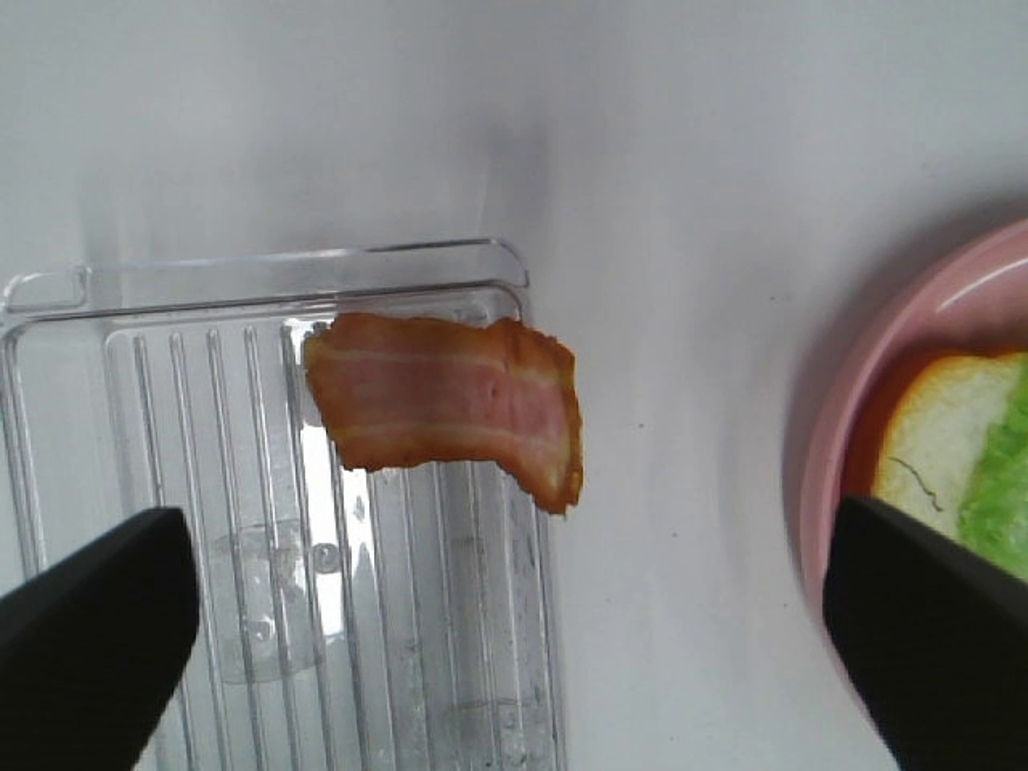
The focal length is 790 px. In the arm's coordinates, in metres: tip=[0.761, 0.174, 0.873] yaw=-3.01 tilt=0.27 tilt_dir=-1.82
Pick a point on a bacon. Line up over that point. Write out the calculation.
Bacon: at (412, 392)
Going straight down, the gripper lands at: (459, 404)
Error right in the picture ~ -0.015 m
Error up in the picture ~ 0.003 m
Picture right, in the arm's axes = (cos(yaw), sin(yaw)) = (cos(-3.01), sin(-3.01)) = (-0.991, -0.131)
Picture up, in the arm's axes = (-sin(yaw), cos(yaw)) = (0.131, -0.991)
Move = error right * picture right + error up * picture up = -0.015 * (-0.991, -0.131) + 0.003 * (0.131, -0.991) = (0.015, -0.001) m
New position = tip + move = (0.761, 0.174) + (0.015, -0.001) = (0.776, 0.173) m
Distance to move = sqrt(0.015**2 + (-0.001)**2) = 0.015 m
Lined up to begin with (within 0.02 m)? 0.015 < 0.02, so yes
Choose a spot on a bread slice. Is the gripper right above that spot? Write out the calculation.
Bread slice: at (934, 437)
Going straight down, the gripper lands at: (459, 404)
Error right in the picture ~ 0.149 m
Error up in the picture ~ -0.009 m
Picture right, in the arm's axes = (cos(yaw), sin(yaw)) = (cos(-3.01), sin(-3.01)) = (-0.991, -0.131)
Picture up, in the arm's axes = (-sin(yaw), cos(yaw)) = (0.131, -0.991)
Move = error right * picture right + error up * picture up = 0.149 * (-0.991, -0.131) + (-0.009) * (0.131, -0.991) = (-0.149, -0.011) m
New position = tip + move = (0.761, 0.174) + (-0.149, -0.011) = (0.612, 0.163) m
Distance to move = sqrt((-0.149)**2 + (-0.011)**2) = 0.149 m
Lined up (within 0.02 m)? 0.149 >= 0.02, so no
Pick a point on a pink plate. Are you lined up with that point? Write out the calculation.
Pink plate: at (969, 301)
Going straight down, the gripper lands at: (459, 404)
Error right in the picture ~ 0.170 m
Error up in the picture ~ 0.034 m
Picture right, in the arm's axes = (cos(yaw), sin(yaw)) = (cos(-3.01), sin(-3.01)) = (-0.991, -0.131)
Picture up, in the arm's axes = (-sin(yaw), cos(yaw)) = (0.131, -0.991)
Move = error right * picture right + error up * picture up = 0.170 * (-0.991, -0.131) + 0.034 * (0.131, -0.991) = (-0.164, -0.056) m
New position = tip + move = (0.761, 0.174) + (-0.164, -0.056) = (0.597, 0.118) m
Distance to move = sqrt((-0.164)**2 + (-0.056)**2) = 0.173 m
Lined up (within 0.02 m)? 0.173 >= 0.02, so no
